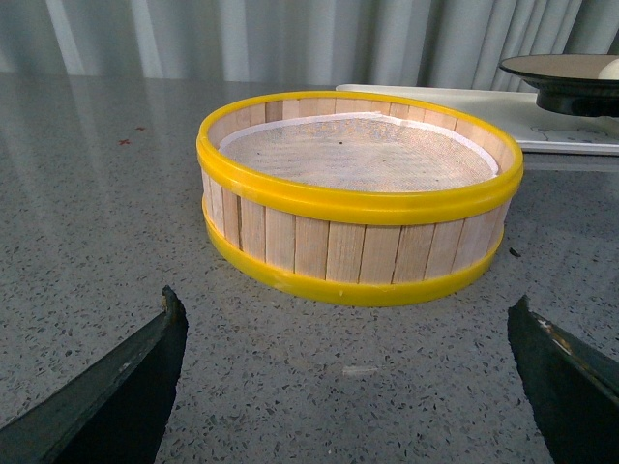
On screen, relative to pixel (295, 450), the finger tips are higher.
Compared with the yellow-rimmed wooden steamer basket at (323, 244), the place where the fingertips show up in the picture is lower.
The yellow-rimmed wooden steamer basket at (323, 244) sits 9 cm from the gripper's fingertips.
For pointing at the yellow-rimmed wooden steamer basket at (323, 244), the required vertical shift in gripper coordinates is down.
